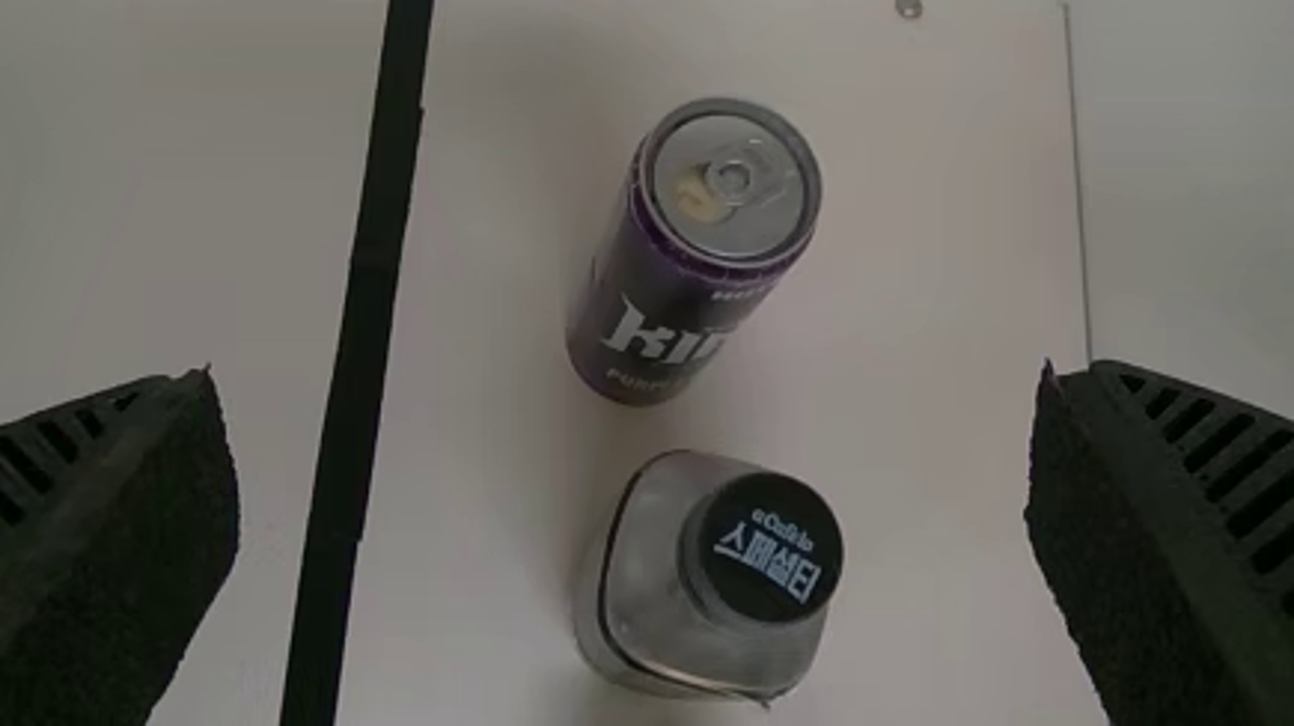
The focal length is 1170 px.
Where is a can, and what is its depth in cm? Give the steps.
Location: (691, 251)
Endpoints: (613, 224), (773, 287)
Size in the image = √((773 - 613)² + (287 - 224)²) = 172 px
Real size ≈ 5.2 cm
Depth = focal length × real size / size in the image = 1170 × 5.2 / 172 = 35.4 cm
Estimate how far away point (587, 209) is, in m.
0.489
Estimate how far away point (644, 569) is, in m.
0.316
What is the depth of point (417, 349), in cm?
45.3
